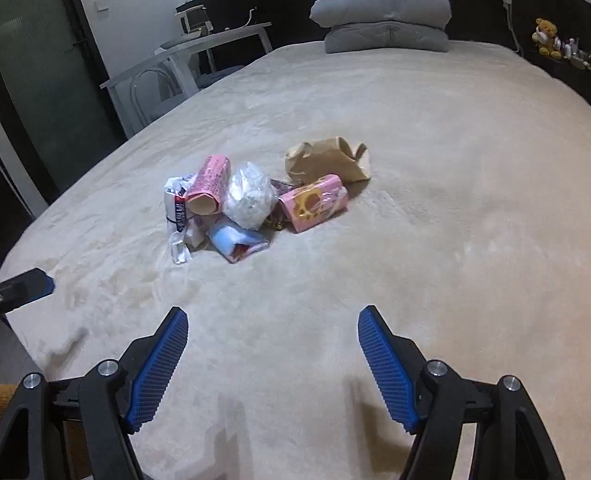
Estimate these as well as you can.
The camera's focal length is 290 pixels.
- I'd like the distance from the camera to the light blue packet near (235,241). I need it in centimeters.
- 25.7 centimeters
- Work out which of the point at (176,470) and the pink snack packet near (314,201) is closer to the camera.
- the point at (176,470)
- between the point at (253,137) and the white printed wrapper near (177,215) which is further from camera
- the point at (253,137)
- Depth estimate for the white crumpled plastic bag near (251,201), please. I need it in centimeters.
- 25.6 centimeters
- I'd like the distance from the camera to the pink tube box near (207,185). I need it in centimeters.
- 24.8 centimeters
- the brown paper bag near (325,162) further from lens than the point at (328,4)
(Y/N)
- N
